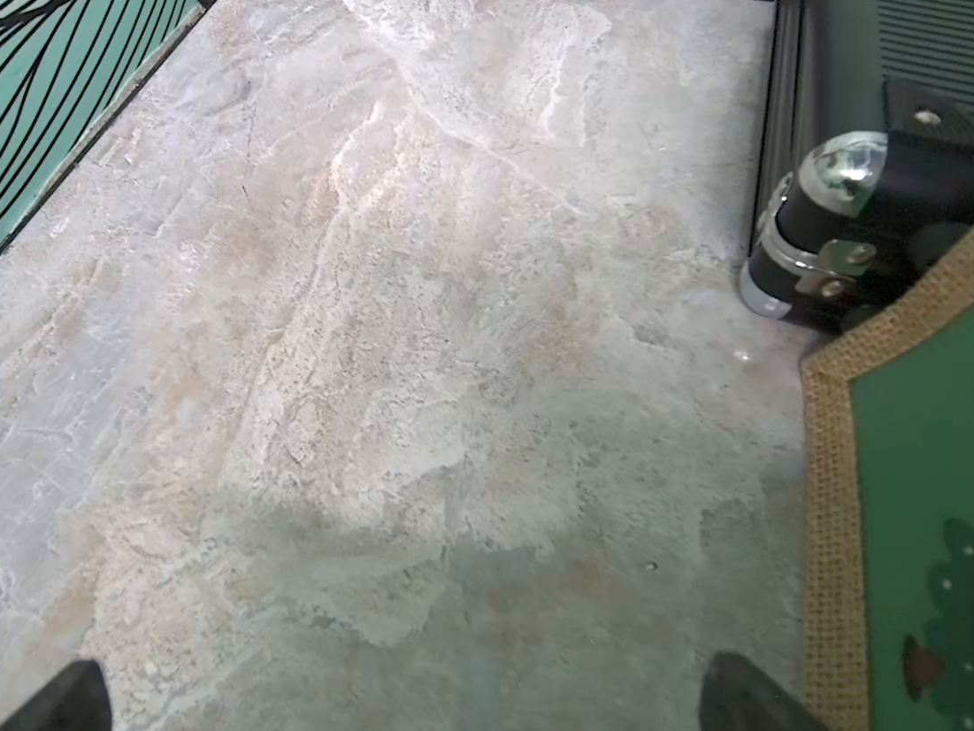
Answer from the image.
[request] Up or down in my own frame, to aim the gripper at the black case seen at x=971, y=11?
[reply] Shift up.
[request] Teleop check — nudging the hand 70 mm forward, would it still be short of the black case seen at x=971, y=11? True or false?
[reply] True.
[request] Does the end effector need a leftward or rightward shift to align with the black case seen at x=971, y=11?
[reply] Pretty sure it's right.
